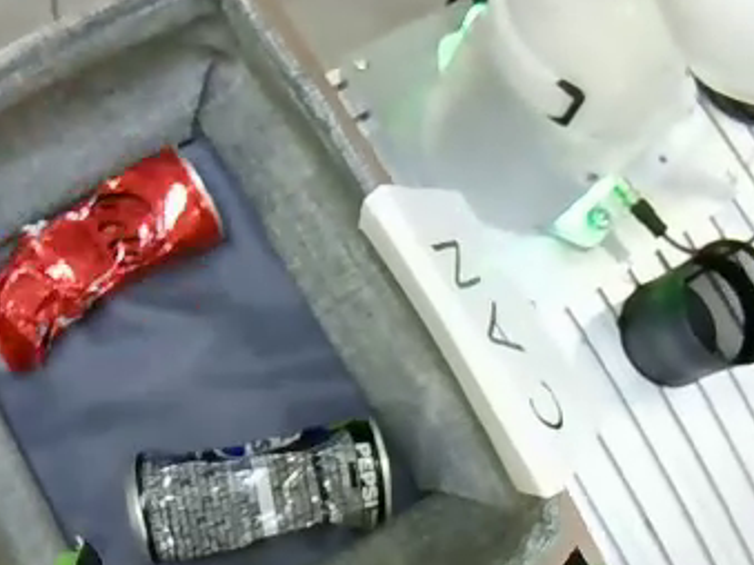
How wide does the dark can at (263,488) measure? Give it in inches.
Around 1.5 inches, I'd say.
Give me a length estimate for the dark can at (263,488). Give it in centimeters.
It's about 11.6 centimeters long.
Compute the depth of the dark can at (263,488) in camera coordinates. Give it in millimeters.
Maybe 341 millimeters.
